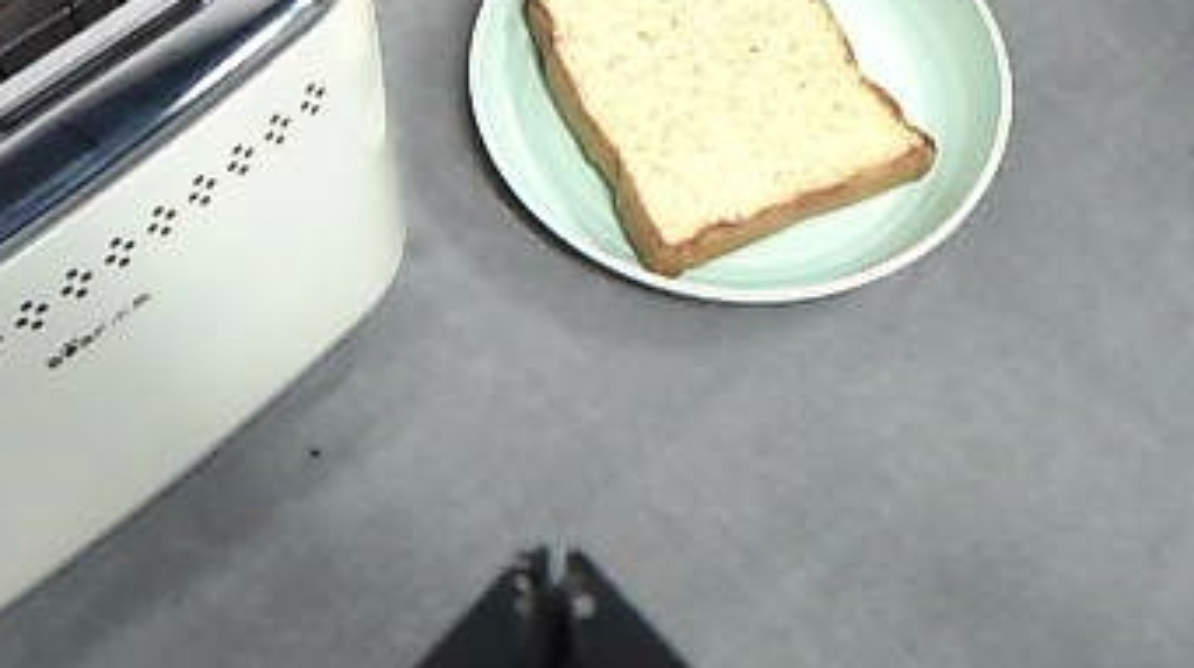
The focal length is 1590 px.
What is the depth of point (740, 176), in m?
0.574
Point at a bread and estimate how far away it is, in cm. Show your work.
Position in the image: (709, 82)
Edges: (585, 149), (832, 17)
Apparent size = √((832 − 585)² + (149 − 17)²) = 280 px
Physical size ≈ 11.1 cm
Depth = focal length × physical size / apparent size = 1590 × 11.1 / 280 = 63.0 cm
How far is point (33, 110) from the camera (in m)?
0.389
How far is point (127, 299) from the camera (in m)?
0.429
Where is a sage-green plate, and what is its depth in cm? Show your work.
Position in the image: (919, 22)
Edges: (470, 85), (1010, 85)
Apparent size = 1010 − 470 = 540 px
Physical size ≈ 20.7 cm
Depth = focal length × physical size / apparent size = 1590 × 20.7 / 540 = 61.0 cm
